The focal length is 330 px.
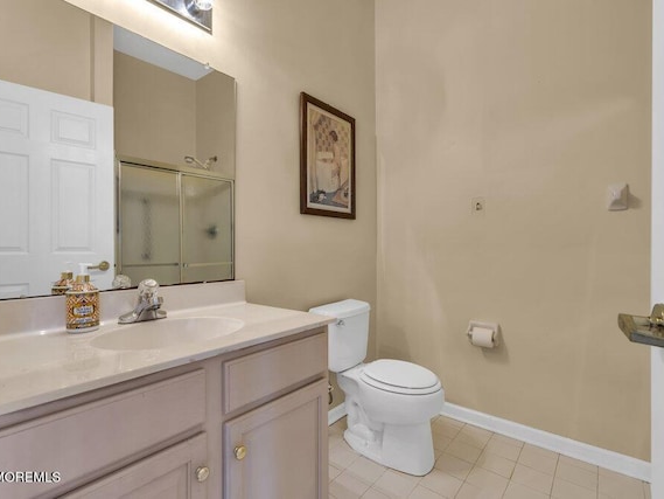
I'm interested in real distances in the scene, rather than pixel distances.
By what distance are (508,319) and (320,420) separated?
51.2 inches

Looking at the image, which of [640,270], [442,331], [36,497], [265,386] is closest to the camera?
[36,497]

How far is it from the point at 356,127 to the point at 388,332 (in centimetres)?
140

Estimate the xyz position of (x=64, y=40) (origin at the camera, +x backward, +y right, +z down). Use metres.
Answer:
(-0.97, -0.81, -0.64)

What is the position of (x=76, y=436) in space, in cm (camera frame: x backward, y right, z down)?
(-55, -44, 32)

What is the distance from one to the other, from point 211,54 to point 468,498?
2161 mm

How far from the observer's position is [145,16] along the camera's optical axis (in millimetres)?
1158

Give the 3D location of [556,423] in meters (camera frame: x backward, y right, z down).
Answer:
(-1.77, 1.16, 0.91)

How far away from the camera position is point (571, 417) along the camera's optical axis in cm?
173

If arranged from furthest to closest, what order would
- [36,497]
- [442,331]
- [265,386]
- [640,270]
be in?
[442,331]
[640,270]
[265,386]
[36,497]

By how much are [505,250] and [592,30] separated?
44.4 inches

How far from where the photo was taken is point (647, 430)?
156cm

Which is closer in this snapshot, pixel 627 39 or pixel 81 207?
pixel 81 207

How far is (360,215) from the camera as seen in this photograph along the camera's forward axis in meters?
2.21

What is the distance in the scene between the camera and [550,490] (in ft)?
4.88

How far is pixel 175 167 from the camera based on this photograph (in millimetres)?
1243

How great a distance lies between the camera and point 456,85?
202 cm

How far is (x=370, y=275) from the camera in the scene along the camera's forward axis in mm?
2298

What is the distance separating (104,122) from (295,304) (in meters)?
1.13

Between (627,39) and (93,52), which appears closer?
(93,52)

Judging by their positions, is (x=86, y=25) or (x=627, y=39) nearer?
(x=86, y=25)

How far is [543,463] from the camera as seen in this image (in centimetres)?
167

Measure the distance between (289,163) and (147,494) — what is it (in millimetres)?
1431
